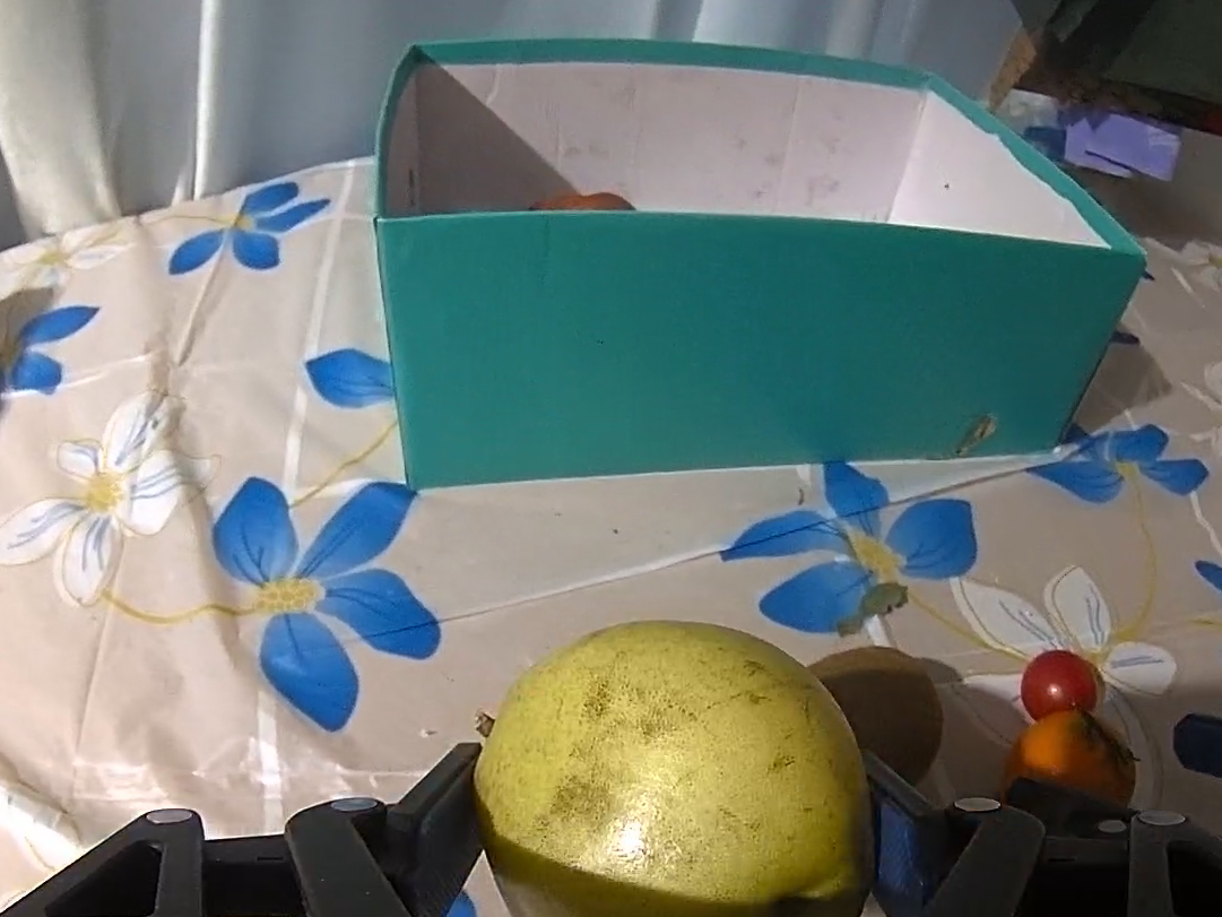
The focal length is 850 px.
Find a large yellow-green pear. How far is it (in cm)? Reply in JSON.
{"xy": [674, 804], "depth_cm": 10.3}
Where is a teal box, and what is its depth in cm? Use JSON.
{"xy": [750, 346], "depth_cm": 27.8}
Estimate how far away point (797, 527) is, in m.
0.31
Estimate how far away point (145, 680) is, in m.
0.23
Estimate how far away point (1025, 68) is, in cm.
44.8
